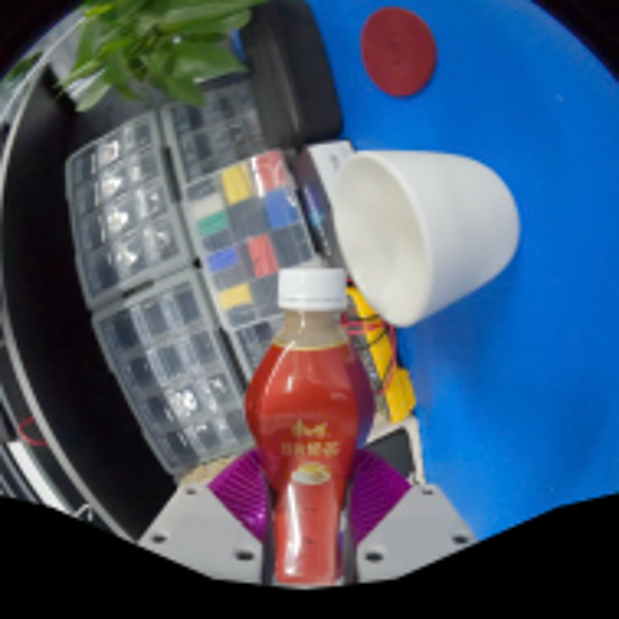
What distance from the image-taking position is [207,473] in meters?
0.341

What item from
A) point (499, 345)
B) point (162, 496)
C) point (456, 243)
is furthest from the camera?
point (162, 496)

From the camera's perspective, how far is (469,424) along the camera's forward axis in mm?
231

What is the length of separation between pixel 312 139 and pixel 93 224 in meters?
0.330

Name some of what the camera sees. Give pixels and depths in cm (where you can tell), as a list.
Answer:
- blue table (561,358)
- clear organizer (185,276)
- white cup (430,227): 9.3 cm

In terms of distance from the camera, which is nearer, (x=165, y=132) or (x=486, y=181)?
(x=486, y=181)

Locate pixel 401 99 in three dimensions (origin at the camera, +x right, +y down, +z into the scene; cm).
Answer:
(7.0, -16.3, 16.5)

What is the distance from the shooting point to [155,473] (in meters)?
0.419

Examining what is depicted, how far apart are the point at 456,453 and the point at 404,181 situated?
304mm

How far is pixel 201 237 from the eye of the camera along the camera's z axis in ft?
1.060

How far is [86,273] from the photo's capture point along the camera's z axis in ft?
1.041

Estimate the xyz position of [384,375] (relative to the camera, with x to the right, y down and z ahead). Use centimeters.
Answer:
(8.7, 7.5, 31.8)

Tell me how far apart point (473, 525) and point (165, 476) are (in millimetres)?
557

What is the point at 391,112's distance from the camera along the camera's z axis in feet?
0.605

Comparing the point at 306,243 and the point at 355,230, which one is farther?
the point at 306,243

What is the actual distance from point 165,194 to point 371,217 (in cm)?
33.8

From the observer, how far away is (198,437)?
0.375 m

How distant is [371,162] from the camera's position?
0.106 meters
